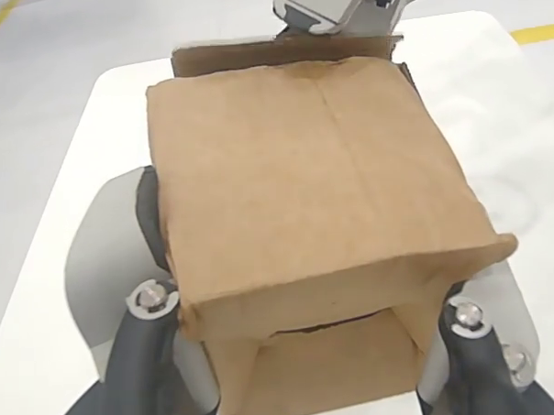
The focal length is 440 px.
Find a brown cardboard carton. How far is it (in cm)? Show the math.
Pixel: (319, 214)
Opposite edges: (166, 248), (469, 187)
Span in the image = √((469 - 166)² + (248 - 187)²) = 309 px
True span ≈ 6.8 cm
Depth = focal length × true span / span in the image = 440 × 6.8 / 309 = 9.7 cm
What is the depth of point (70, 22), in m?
2.319
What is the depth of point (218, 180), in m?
0.097
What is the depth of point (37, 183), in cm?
148.6
